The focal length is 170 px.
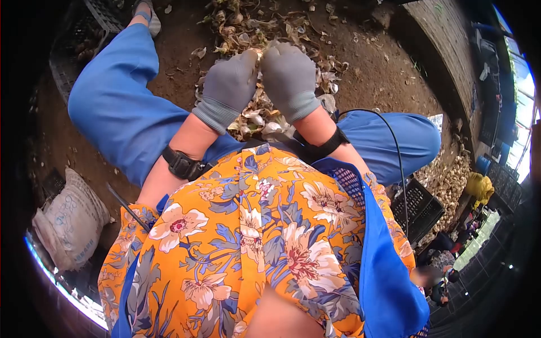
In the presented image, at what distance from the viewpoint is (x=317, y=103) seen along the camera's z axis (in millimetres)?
271

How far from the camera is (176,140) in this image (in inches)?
9.24

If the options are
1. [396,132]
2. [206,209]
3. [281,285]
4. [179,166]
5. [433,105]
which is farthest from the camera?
[433,105]

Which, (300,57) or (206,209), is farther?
(300,57)

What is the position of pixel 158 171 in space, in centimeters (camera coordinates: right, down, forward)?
(-19.4, 1.3, 22.6)

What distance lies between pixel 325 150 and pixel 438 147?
0.991 feet

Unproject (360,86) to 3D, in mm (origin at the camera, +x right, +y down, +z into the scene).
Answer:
(319, -307, 591)

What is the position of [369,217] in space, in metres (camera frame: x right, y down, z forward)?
(0.081, 0.049, 0.137)

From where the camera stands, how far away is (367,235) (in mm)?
127

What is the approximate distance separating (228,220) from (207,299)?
77mm

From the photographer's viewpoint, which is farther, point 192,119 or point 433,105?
point 433,105

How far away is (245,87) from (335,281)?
0.827 ft

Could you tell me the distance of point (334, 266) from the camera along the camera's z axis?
0.118 m

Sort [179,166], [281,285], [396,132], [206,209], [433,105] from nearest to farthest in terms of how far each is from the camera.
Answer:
[281,285], [206,209], [179,166], [396,132], [433,105]

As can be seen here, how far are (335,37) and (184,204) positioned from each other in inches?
26.39

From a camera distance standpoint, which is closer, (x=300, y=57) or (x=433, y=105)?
(x=300, y=57)

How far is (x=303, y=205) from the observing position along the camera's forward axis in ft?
0.556

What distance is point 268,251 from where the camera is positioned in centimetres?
14.2

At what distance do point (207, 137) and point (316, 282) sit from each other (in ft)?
0.770

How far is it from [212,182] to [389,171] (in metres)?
0.349

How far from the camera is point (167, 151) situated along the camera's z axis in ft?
0.770

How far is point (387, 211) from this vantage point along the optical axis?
0.829ft

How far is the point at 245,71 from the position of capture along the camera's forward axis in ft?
0.688
